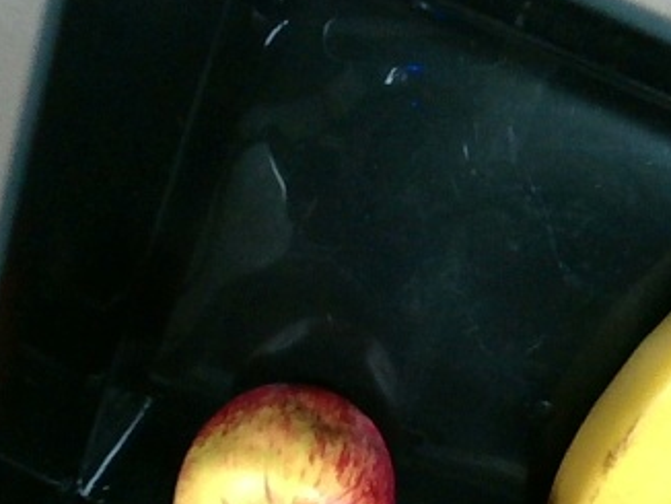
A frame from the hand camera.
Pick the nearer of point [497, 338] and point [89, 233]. Point [89, 233]
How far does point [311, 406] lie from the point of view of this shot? 251 mm
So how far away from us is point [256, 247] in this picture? 276 mm
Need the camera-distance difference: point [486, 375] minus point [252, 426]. 37 mm
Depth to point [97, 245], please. 234 mm
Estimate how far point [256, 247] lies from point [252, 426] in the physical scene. 65 mm
